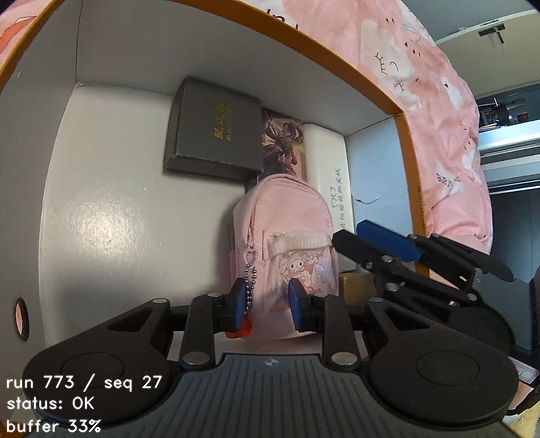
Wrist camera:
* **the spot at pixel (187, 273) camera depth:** 18.2 centimetres.
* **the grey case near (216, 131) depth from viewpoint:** 17.7 centimetres.
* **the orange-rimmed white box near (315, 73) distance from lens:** 17.1 centimetres.
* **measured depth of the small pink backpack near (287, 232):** 17.1 centimetres.
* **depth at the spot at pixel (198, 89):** 17.2 centimetres.
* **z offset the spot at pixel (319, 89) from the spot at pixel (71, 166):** 5.5 centimetres.
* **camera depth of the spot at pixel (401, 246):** 17.6 centimetres.
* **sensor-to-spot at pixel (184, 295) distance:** 17.8 centimetres.
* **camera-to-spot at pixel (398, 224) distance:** 22.0 centimetres.
